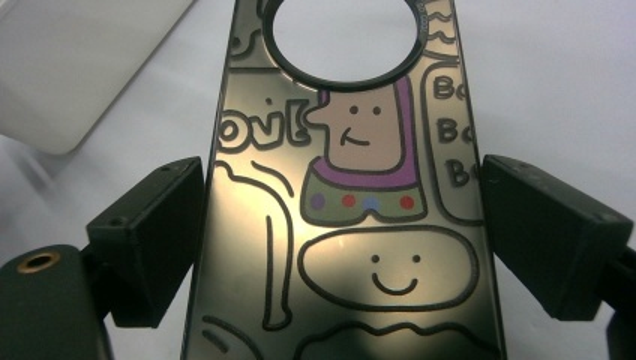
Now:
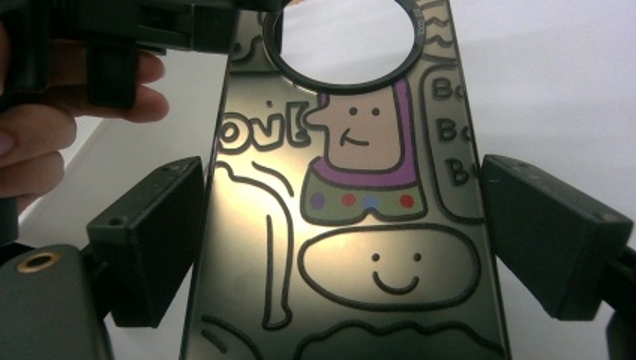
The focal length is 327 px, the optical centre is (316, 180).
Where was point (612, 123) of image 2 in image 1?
[475, 95]
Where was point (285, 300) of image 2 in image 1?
moved
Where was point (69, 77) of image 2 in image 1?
out of view
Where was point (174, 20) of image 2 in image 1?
out of view
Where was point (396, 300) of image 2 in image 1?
moved
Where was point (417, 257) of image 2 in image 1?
moved
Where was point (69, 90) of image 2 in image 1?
out of view
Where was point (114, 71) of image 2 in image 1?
out of view
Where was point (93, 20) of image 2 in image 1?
out of view
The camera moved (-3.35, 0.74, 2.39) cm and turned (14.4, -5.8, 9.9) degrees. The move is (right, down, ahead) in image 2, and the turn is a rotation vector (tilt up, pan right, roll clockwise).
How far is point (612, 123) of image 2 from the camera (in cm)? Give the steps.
Same point in image 1: (475, 95)
Lens distortion: small
Without the rotation = (475, 95) rotated by (-14.4, 5.8, -9.9) degrees = (499, 148)
Parallax in x = 499 − 612 = -113 px
Pixels from centre = 499 − 316 = 183 px
Depth = (focal length × move right − pixels from centre × move ahead) ÷ parallax = (327 × (-3.35) − 183 × 2.39) ÷ (-113) = (-1095.45 − 437.37) ÷ (-113) = -1532.82 ÷ (-113) = 13.6 cm
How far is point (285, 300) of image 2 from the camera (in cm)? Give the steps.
Same point in image 1: it moved, so can't triangulate
Estimated depth ≈ 7.6 cm
